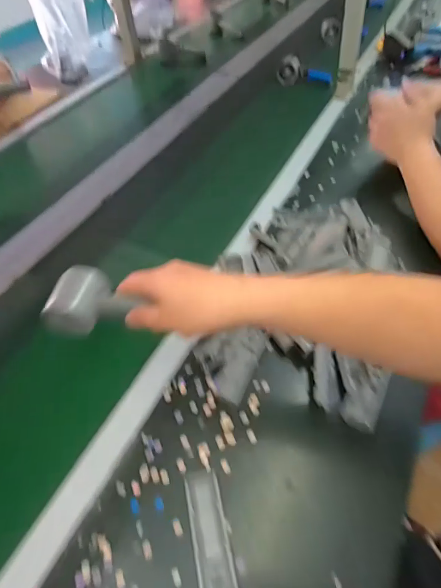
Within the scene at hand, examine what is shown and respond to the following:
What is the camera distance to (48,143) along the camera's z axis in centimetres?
115.9

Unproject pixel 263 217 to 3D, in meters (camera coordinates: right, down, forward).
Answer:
(0.081, -0.144, 0.680)

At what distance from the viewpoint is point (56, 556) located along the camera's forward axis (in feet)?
1.198

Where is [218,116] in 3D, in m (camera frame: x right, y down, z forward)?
(-0.006, -0.487, 0.999)

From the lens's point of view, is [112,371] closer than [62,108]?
Yes

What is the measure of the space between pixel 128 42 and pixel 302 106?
0.687 meters

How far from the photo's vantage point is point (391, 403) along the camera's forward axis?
1.434 feet

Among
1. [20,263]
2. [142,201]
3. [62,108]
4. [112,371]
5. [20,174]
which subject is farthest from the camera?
[62,108]

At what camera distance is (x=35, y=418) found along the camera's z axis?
477 millimetres

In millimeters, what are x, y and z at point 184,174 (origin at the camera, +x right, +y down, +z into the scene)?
(-83, -273, 831)

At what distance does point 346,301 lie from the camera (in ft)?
1.001

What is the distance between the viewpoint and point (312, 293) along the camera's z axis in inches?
12.48

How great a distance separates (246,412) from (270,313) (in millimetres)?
174

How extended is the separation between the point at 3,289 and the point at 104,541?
0.440 meters

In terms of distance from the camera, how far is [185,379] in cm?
48.1

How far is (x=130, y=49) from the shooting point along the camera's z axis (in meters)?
1.248

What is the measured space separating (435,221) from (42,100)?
118.2cm

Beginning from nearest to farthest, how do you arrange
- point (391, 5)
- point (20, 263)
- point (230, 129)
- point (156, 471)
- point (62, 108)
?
point (156, 471) < point (20, 263) < point (230, 129) < point (62, 108) < point (391, 5)

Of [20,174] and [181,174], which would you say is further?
[20,174]

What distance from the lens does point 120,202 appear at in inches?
30.60

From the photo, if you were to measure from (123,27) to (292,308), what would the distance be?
4.348ft

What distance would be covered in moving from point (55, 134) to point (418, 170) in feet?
3.562

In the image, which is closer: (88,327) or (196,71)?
(88,327)
